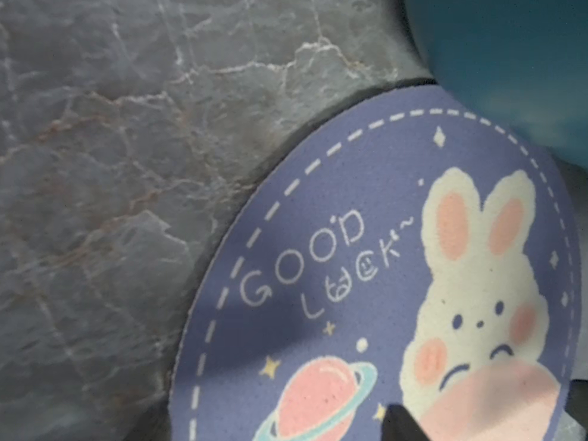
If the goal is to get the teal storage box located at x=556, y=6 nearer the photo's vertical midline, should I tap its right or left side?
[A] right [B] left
[A] right
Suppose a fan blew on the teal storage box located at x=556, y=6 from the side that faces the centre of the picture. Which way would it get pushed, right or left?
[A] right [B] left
[A] right
